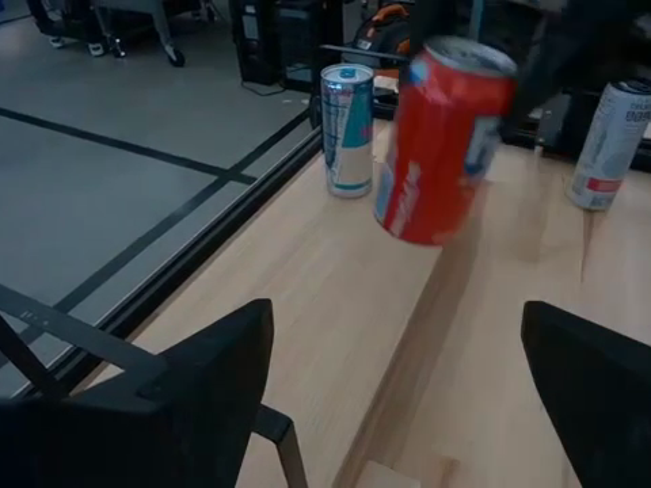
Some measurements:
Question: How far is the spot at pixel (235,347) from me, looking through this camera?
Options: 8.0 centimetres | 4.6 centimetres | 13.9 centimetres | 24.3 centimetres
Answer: 8.0 centimetres

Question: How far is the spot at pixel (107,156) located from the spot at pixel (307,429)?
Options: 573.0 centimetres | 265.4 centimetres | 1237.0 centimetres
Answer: 265.4 centimetres

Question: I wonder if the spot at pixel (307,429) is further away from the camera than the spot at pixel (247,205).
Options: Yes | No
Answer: No

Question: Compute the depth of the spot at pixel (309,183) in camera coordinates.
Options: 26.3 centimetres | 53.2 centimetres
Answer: 53.2 centimetres

